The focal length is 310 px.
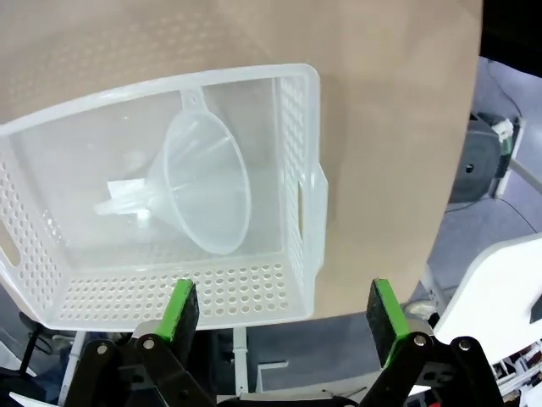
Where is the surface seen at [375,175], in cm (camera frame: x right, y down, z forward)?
(9.8, -3.0, 28.0)

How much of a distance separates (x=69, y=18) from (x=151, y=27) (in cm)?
7.4

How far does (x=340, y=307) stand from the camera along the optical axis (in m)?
0.391

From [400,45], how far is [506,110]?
1.446 metres

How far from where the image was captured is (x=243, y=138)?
246 mm

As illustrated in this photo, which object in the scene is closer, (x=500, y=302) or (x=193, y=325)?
(x=193, y=325)

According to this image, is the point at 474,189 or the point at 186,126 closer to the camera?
the point at 186,126

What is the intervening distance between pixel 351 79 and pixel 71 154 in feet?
0.822

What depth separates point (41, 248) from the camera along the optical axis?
0.256 m

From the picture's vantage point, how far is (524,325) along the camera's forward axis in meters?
0.605

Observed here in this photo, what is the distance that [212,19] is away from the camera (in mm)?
189

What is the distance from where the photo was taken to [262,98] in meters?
0.229

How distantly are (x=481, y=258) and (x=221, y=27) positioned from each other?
0.480 metres

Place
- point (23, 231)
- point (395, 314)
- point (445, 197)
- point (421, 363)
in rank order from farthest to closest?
point (445, 197), point (23, 231), point (395, 314), point (421, 363)

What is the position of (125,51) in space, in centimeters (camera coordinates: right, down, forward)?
(-11.2, -11.8, 19.2)

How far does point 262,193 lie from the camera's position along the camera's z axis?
27.8cm

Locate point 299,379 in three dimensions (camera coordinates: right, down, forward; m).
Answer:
(0.221, 1.437, 2.277)

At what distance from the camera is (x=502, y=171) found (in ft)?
3.818

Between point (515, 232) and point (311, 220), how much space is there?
2.238 meters

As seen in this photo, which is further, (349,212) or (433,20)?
(349,212)

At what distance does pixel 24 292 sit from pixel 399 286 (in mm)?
444

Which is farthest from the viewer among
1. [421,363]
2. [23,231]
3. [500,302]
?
[500,302]

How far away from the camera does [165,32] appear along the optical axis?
7.47 inches
